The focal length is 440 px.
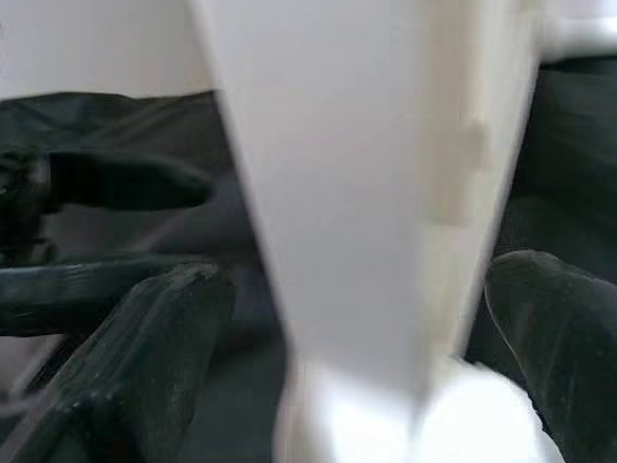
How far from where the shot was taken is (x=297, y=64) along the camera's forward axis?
73mm

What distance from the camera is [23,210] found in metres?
0.159

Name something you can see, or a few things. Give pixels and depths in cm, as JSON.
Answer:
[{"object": "white panel", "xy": [343, 170], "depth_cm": 8.4}]

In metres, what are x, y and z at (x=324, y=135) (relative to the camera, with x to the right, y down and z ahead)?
(0.003, -0.018, 0.080)

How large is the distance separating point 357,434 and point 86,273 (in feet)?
0.328

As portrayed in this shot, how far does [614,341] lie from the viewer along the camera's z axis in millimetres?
62

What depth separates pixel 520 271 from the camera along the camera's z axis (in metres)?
0.087

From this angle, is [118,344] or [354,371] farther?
[354,371]

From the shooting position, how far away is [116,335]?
67mm

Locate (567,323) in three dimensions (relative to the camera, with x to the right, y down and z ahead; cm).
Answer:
(4.4, 1.6, 7.1)

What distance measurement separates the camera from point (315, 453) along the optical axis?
0.118m

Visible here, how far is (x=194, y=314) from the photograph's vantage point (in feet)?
0.270

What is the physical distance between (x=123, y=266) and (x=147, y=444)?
9.0 cm

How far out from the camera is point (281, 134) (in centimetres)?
8.2

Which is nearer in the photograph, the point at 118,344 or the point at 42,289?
the point at 118,344

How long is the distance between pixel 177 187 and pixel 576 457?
190 millimetres

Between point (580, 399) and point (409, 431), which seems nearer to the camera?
point (580, 399)

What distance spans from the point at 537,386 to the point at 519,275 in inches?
0.85
